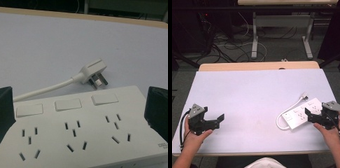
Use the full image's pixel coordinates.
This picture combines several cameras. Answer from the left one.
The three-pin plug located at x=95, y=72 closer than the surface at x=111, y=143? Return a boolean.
False
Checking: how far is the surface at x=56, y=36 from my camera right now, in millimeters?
338 mm.
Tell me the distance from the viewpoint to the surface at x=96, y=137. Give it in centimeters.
15.2 cm.
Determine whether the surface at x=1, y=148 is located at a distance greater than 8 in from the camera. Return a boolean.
False
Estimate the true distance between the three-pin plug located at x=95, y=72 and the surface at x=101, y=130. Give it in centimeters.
8.4 cm.
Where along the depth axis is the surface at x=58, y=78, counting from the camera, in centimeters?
24.3 cm.
